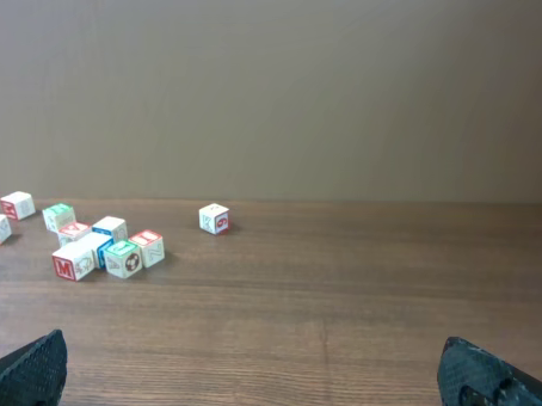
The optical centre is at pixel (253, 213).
Question: Compute the position of the red drawing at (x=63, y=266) relative to the camera in meters. Axis convention: x right, y down, z forward.
Answer: (-0.210, 0.059, 0.428)

